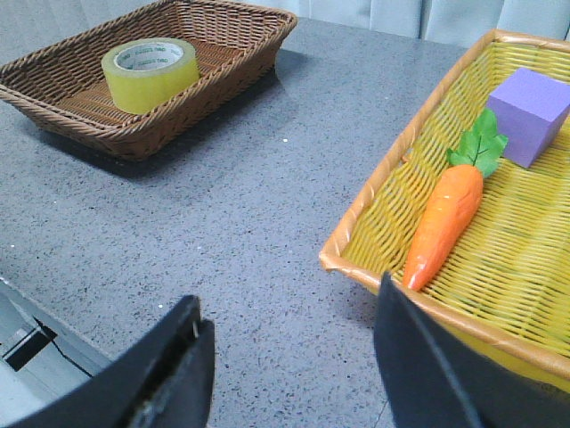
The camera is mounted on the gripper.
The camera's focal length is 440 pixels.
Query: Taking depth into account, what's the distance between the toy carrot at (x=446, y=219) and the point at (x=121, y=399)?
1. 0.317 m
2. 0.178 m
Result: 1. 0.317 m
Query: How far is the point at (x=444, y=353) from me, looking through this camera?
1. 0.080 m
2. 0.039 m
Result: 1. 0.080 m
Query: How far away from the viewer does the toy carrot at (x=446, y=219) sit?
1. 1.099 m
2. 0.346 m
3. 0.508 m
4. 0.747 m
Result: 2. 0.346 m
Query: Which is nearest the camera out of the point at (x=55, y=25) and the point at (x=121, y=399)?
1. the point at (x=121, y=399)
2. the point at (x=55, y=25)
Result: 1. the point at (x=121, y=399)
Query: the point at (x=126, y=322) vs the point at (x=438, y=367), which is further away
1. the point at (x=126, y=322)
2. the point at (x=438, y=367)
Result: 1. the point at (x=126, y=322)
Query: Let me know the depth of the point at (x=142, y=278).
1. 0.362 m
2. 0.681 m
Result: 1. 0.362 m
